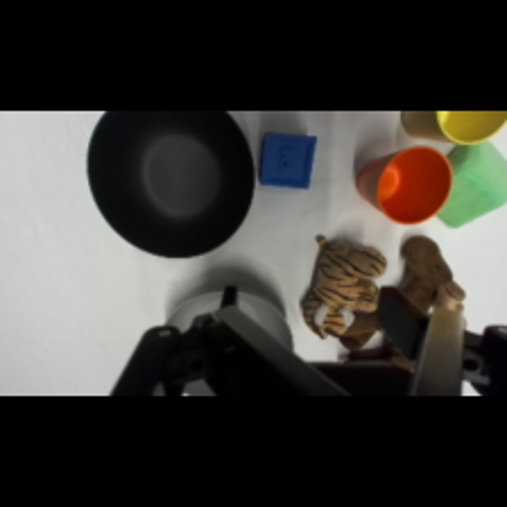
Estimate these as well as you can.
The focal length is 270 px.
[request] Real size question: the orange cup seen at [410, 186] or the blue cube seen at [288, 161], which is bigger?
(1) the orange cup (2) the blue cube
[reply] 1
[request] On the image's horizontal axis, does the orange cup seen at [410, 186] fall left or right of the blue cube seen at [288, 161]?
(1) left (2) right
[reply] 2
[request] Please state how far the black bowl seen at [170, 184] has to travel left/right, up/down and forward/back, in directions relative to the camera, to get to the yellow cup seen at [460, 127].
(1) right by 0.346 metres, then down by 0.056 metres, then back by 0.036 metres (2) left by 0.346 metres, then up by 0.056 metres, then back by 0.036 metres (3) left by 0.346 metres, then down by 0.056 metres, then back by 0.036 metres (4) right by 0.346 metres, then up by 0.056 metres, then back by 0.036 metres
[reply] 4
